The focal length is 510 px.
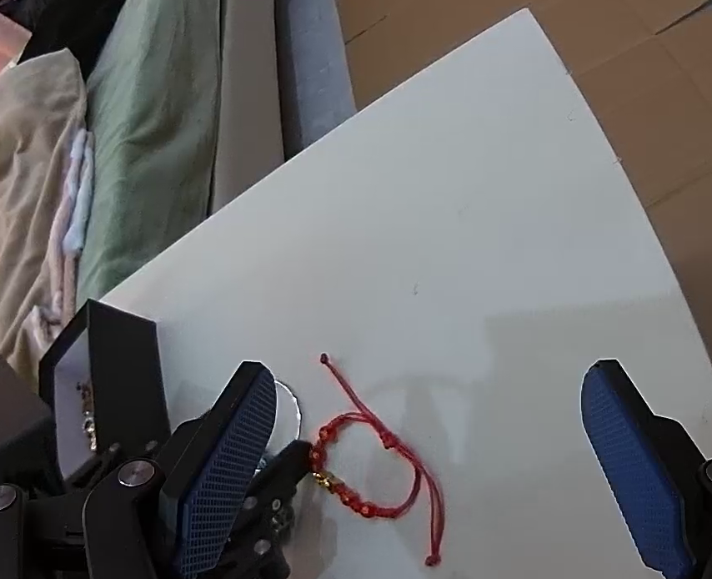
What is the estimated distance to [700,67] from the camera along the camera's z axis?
560 millimetres

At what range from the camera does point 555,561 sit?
157 millimetres

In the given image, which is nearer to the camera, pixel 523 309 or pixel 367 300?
pixel 523 309

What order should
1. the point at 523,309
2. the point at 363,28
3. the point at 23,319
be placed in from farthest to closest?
the point at 363,28, the point at 23,319, the point at 523,309

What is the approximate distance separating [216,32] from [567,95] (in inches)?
33.94

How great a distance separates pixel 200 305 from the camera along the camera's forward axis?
33.7 cm

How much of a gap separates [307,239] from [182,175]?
1.451ft

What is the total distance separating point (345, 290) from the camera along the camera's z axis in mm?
258

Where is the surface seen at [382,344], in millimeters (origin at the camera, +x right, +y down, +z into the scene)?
(12, 25, 234)

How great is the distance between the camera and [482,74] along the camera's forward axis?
0.238 meters

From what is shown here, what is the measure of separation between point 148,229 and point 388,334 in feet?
1.430

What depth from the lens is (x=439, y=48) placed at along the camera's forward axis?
0.894m

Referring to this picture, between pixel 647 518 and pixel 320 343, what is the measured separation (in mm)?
198

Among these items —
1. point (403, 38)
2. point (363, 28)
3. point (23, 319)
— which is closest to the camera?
point (23, 319)

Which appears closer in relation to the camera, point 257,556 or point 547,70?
point 257,556

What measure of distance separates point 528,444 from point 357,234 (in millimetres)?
136

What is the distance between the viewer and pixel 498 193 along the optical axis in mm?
215

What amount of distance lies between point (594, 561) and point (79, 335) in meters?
0.358

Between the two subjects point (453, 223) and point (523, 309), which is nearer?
point (523, 309)

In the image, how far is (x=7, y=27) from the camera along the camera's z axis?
4.544 ft

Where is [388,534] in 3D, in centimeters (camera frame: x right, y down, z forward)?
(1.1, 10.6, 20.4)

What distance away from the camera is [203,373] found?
315 millimetres

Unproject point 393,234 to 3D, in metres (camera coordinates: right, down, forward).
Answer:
(0.018, -0.027, 0.248)
